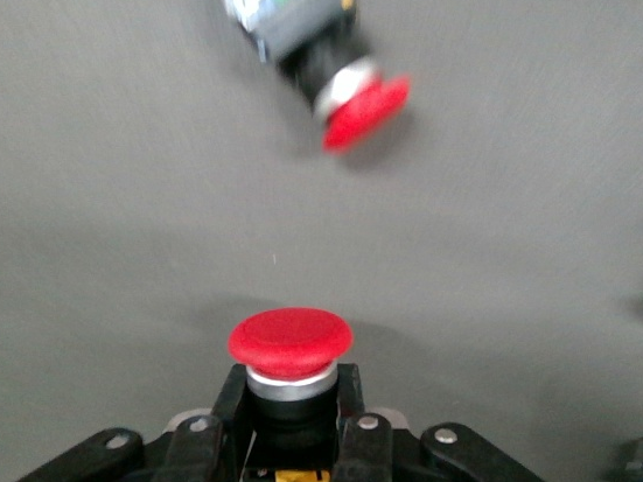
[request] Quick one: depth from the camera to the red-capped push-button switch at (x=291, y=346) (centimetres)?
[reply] Depth: 13.2 cm.
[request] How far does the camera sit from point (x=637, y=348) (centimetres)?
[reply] 19.4 cm.
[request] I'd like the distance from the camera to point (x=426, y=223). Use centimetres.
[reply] 19.2 cm, roughly.
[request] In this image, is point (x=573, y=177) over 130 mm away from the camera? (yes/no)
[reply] Yes
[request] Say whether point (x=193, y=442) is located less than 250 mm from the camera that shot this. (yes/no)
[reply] Yes
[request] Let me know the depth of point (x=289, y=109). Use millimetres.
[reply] Close to 188 mm.
